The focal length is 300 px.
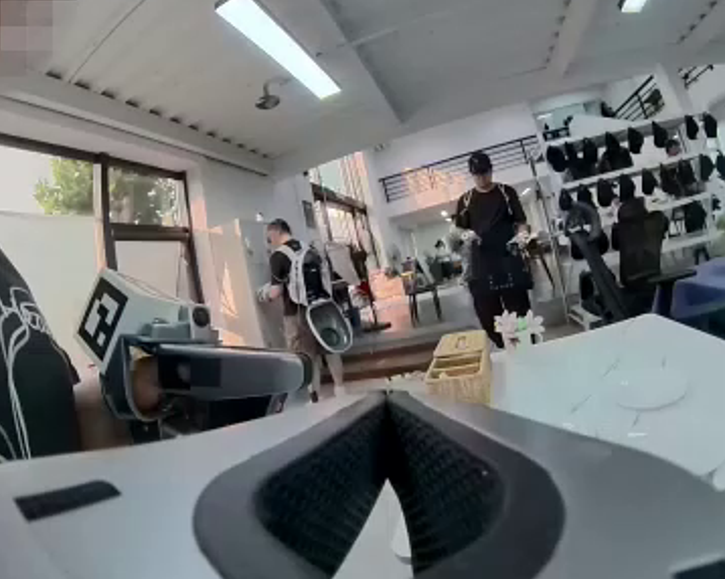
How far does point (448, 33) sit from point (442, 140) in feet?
8.008

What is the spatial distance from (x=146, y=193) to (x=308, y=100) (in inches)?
74.62

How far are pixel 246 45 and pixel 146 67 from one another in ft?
2.611

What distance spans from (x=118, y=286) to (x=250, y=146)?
3.921m

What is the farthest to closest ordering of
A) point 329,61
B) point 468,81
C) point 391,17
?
point 468,81, point 329,61, point 391,17

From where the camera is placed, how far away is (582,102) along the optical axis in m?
3.633

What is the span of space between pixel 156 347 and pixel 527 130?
5232 millimetres

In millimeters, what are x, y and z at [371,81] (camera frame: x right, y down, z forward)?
(55, -1869, 2382)

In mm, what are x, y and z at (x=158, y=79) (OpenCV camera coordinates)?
(-1687, -1609, 1884)

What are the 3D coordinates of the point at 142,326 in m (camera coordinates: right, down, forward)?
(-0.161, 0.031, 0.203)

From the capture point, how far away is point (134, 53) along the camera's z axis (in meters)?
1.525

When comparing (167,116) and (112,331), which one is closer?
(112,331)

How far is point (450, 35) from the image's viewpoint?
2066mm

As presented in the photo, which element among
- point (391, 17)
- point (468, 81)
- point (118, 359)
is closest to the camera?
point (118, 359)

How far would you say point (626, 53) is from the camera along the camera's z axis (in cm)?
221.9

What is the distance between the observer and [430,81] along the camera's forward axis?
2780 millimetres

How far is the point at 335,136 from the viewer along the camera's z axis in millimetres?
3611

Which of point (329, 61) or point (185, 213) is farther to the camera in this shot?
point (185, 213)

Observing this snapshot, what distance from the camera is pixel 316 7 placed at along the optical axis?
4.718ft

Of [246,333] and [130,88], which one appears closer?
[130,88]

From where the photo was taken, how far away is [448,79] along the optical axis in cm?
279.3

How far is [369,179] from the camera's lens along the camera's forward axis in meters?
4.852

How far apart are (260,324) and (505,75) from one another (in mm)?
3823
